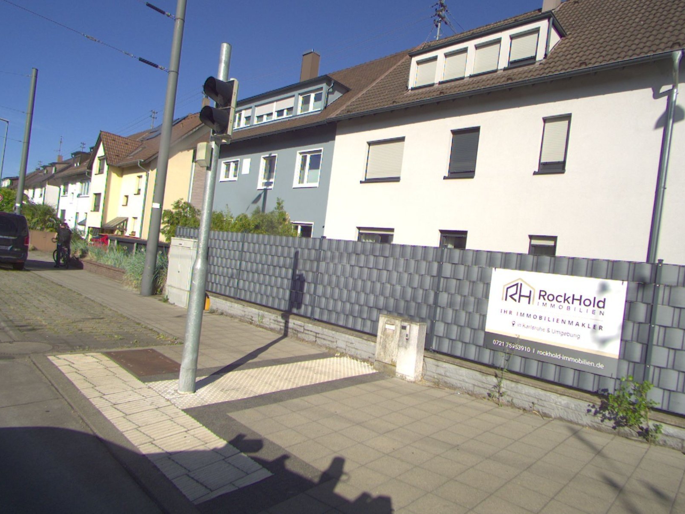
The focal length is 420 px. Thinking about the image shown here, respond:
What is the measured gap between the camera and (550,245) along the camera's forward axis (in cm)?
1046

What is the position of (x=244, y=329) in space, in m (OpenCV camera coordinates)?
(-1.94, 1.38, 8.43)

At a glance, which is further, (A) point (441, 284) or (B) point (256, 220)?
(B) point (256, 220)

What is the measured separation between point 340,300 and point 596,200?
22.2 ft

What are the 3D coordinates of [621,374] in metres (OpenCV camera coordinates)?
(2.95, 1.19, 4.33)

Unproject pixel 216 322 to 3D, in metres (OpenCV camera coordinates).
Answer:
(-2.53, 1.28, 8.59)

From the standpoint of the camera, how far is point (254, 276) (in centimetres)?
898

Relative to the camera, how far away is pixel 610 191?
9.53m

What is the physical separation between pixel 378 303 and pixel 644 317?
137 inches

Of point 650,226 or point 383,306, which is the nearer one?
point 383,306

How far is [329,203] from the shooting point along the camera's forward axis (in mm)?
15975

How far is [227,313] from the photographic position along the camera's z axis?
9.46 metres

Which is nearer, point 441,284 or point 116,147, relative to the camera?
point 441,284

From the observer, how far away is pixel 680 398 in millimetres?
4012

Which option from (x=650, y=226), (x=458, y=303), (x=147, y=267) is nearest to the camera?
(x=458, y=303)

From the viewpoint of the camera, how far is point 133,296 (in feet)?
36.6

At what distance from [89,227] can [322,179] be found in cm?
2487

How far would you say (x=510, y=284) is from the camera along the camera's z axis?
17.2ft

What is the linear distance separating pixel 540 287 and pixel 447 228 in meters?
7.54

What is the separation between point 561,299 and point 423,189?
870cm

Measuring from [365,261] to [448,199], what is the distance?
20.9ft

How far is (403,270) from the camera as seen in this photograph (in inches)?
251

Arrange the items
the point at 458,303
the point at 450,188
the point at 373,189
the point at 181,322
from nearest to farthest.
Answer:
1. the point at 458,303
2. the point at 181,322
3. the point at 450,188
4. the point at 373,189
